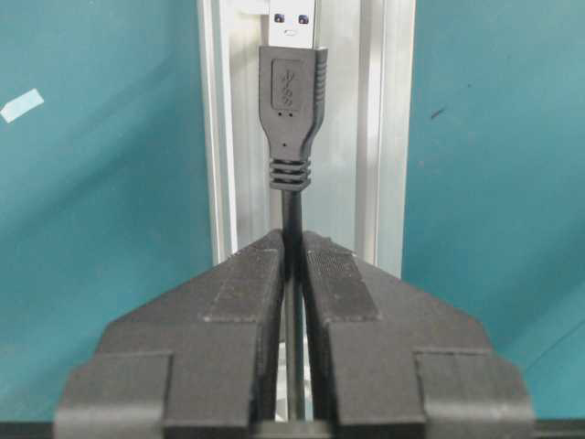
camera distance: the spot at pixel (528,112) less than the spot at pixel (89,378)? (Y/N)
N
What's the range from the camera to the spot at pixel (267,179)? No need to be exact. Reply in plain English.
I'd say 17 centimeters.
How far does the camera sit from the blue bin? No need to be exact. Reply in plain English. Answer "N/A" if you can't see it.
N/A
